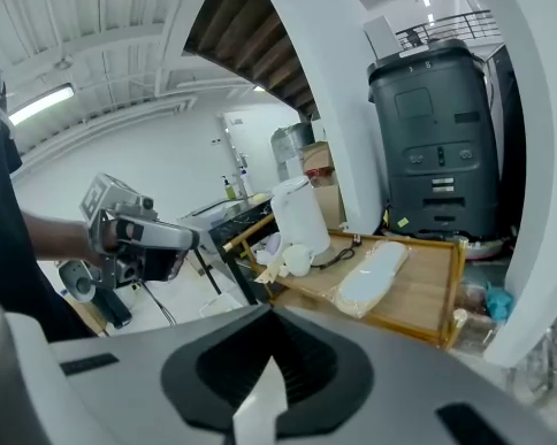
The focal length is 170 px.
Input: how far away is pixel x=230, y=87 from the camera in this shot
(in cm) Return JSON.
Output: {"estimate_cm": 272.8}
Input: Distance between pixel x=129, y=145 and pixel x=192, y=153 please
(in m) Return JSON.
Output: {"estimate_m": 1.099}
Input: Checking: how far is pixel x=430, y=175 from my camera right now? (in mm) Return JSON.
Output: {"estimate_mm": 639}
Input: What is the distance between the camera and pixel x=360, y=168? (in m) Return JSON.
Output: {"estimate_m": 0.900}
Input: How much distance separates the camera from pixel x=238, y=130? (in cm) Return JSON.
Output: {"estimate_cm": 331.3}
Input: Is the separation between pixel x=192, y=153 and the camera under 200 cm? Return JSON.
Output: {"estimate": false}
